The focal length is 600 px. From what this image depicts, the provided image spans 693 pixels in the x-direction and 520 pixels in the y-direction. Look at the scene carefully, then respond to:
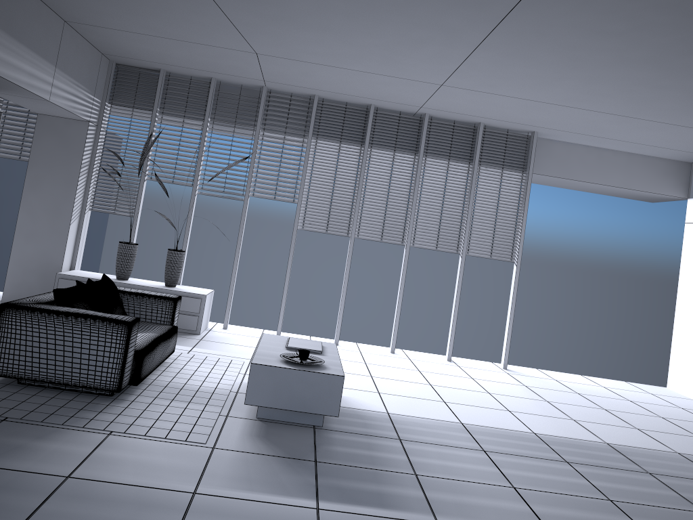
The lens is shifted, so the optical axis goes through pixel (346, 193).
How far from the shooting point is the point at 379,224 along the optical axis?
7.63m

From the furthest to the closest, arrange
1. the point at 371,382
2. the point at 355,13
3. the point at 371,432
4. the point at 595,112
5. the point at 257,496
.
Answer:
the point at 595,112 > the point at 371,382 > the point at 355,13 > the point at 371,432 > the point at 257,496

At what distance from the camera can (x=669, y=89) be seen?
17.3 ft

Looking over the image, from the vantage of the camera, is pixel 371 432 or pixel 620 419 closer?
pixel 371 432

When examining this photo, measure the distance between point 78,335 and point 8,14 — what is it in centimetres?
283

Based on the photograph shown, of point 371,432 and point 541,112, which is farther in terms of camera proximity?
point 541,112

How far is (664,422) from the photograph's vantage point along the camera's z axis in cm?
590

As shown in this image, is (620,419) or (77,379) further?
(620,419)

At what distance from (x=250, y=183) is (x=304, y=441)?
4.09 m

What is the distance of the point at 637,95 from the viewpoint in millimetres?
5598

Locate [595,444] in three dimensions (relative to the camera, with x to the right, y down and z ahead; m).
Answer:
(1.99, 2.01, 4.77)

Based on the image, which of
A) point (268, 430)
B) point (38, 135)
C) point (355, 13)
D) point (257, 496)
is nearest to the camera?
point (257, 496)

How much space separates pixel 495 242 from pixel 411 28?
3.80 meters

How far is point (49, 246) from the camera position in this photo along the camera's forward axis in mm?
6959

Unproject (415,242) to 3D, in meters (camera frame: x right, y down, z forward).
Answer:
(0.88, 0.62, 7.65)

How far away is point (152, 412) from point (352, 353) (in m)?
3.41

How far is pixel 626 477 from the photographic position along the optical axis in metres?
4.09

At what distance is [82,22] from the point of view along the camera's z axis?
5.98 meters

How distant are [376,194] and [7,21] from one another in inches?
175

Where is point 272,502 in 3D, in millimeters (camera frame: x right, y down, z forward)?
(-362, 1507, 2910)

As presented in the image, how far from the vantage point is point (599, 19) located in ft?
13.4

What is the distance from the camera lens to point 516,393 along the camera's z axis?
623 centimetres

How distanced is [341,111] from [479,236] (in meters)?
2.41
